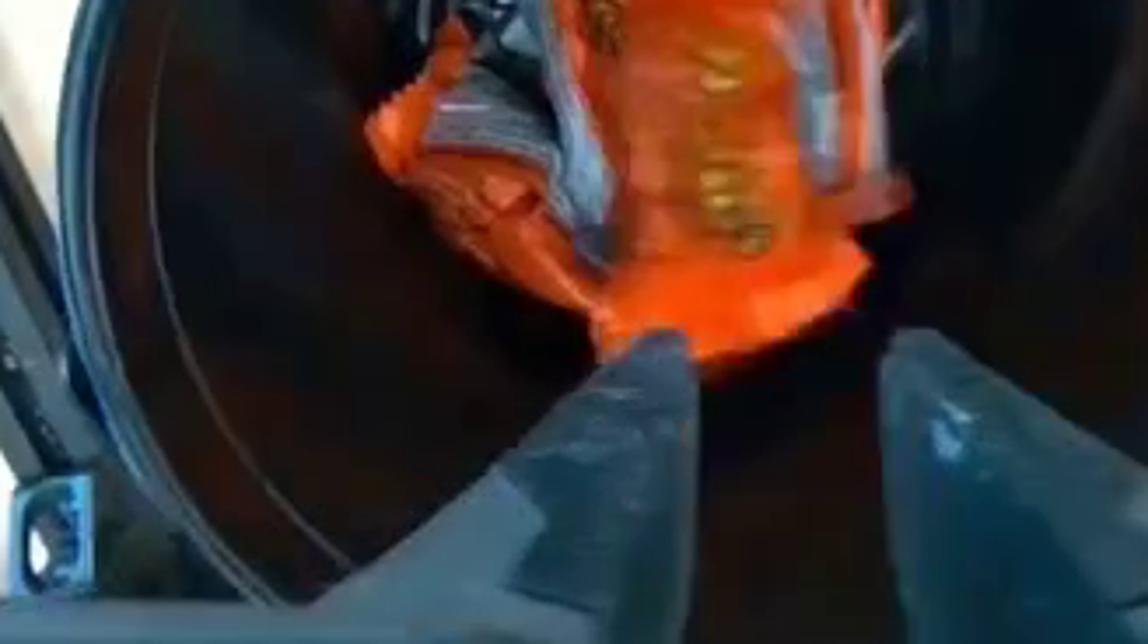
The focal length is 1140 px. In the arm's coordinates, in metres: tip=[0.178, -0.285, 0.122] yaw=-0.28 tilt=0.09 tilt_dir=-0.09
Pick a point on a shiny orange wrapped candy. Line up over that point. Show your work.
Shiny orange wrapped candy: pixel (705, 92)
Spot straight below the gripper: (707, 136)
Error right in the image ≈ 0.000 m
Error up in the image ≈ 0.007 m
Image right, in the arm's axes = (cos(yaw), sin(yaw)) = (cos(-0.28), sin(-0.28)) = (0.961, -0.276)
Image up, in the arm's axes = (-sin(yaw), cos(yaw)) = (0.276, 0.961)
Move = error right × image right + error up × image up = 0.000 × (0.961, -0.276) + 0.007 × (0.276, 0.961) = (0.002, 0.007) m
Target = tip + move = (0.178, -0.285) + (0.002, 0.007) = (0.180, -0.278) m
Distance to move = √(0.002² + 0.007²) = 0.007 m
Lined up to begin with (within 0.02 m)? 0.007 < 0.02, so yes
